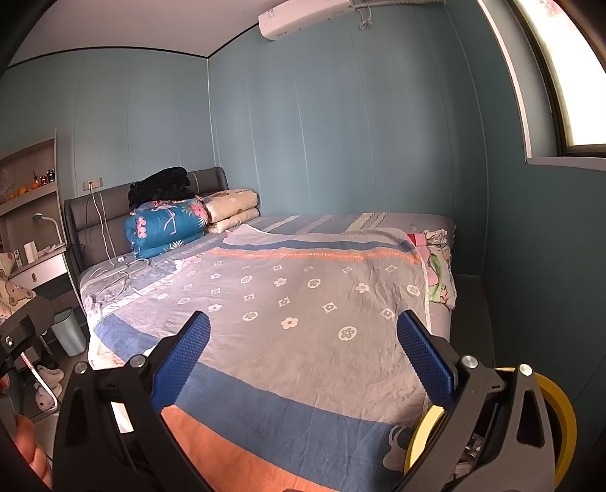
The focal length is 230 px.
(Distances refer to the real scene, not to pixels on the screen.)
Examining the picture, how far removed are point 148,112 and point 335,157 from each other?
6.556ft

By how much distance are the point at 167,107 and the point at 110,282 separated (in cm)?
198.4

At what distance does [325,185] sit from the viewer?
1.921 meters

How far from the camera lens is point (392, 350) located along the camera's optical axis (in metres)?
0.419

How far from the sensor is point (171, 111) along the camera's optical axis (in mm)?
1949

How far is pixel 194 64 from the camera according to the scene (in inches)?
79.42

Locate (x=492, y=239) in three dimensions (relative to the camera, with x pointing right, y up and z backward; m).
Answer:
(1.206, 0.036, -1.133)

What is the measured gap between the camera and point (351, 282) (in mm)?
705

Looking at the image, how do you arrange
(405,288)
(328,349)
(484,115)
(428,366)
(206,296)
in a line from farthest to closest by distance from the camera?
1. (484,115)
2. (206,296)
3. (405,288)
4. (328,349)
5. (428,366)

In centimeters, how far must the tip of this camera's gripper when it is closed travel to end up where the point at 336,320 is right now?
46.8

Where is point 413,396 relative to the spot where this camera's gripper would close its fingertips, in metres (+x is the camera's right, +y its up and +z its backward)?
(0.181, -0.217, -0.169)

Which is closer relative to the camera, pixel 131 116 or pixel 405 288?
pixel 405 288

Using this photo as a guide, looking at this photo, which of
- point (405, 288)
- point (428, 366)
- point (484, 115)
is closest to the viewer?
point (428, 366)

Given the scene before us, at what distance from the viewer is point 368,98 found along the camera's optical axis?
146.9 centimetres

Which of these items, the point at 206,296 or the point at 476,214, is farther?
the point at 476,214

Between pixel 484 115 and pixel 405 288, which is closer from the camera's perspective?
pixel 405 288

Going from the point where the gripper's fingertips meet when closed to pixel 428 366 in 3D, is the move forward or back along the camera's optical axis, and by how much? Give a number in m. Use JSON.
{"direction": "back", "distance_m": 0.053}

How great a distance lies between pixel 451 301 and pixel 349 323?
30.9 centimetres

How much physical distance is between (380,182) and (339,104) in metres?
0.719

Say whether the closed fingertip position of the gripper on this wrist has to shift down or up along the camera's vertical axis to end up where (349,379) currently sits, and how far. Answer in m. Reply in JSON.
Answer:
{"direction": "down", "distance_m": 0.212}

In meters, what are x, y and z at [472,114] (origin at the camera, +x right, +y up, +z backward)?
(1.149, 0.900, -1.096)

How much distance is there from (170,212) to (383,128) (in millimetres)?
1683

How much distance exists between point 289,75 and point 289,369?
2.227 metres

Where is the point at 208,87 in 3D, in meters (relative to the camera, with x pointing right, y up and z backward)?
(-1.229, 2.016, -2.274)

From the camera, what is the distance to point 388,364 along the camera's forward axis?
38.5 centimetres

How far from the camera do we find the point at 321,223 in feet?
5.557

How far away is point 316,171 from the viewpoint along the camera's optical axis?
6.317ft
